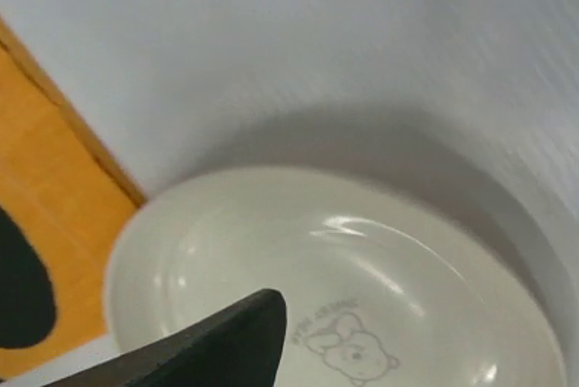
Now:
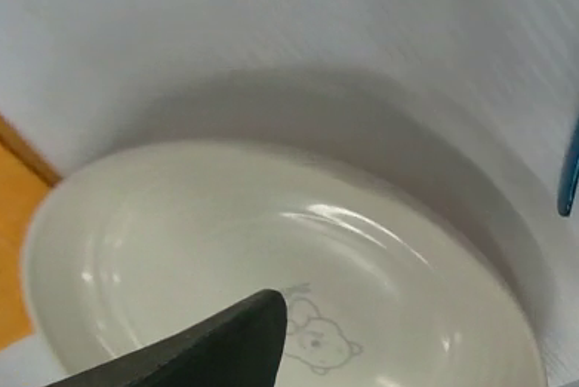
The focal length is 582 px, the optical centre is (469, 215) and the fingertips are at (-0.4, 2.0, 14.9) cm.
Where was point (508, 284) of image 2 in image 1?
[537, 300]
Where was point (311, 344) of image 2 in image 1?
[352, 357]
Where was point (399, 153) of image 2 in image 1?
[442, 179]
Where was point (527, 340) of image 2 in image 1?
[554, 355]
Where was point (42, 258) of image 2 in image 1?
[122, 271]
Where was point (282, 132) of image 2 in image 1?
[339, 159]
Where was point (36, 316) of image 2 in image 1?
[111, 321]
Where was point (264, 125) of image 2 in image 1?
[324, 152]
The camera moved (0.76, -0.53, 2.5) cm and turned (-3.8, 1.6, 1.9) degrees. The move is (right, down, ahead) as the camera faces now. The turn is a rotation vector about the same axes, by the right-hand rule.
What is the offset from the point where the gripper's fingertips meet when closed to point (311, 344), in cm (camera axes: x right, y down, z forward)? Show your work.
Match in image 1: (352, 357)
Lens distortion: small
Corrected for the turn = (352, 357) rotated by (3.8, -1.6, -1.9) degrees = (341, 321)
Disparity in x = 341 − 311 = 30 px
Pixels from centre = 341 − 469 = -128 px
Depth = (focal length × move right − pixels from centre × move ahead) ÷ disparity = (582 × 0.76 − (-128) × 2.5) ÷ 30 = (442.32 − (-320)) ÷ 30 = 762.32 ÷ 30 = 25.4 cm
Right of the camera = (x − centre x) × depth ÷ focal length = (311 − 469) × 25.4 ÷ 582 = -6.9 cm
Down from the camera = (y − centre y) × depth ÷ focal length = (344 − 215) × 25.4 ÷ 582 = 5.6 cm
From the fingertips = (right, down, depth) − fingertips = (-6.9, 5.6, 25.4) − (-0.4, 2.0, 14.9) = (-6.5, 3.6, 10.5) cm
Would closing now pinch that exact spot? no
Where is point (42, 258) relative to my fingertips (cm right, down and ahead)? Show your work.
Match in image 1: (122, 271)
Lens distortion: small
Corrected for the turn = (122, 271) rotated by (3.8, -1.6, -1.9) degrees = (103, 245)
Disparity in x = 103 − 42 = 61 px
Pixels from centre = 103 − 469 = -366 px
Depth = (focal length × move right − pixels from centre × move ahead) ÷ disparity = (582 × 0.76 − (-366) × 2.5) ÷ 61 = (442.32 − (-915)) ÷ 61 = 1357.32 ÷ 61 = 22.3 cm
Right of the camera ≈ -16.6 cm
Down from the camera ≈ 1.7 cm
From the fingertips = (right, down, depth) − fingertips = (-16.6, 1.7, 22.3) − (-0.4, 2.0, 14.9) = (-16.2, -0.3, 7.4) cm
Would closing now pinch that exact spot? no
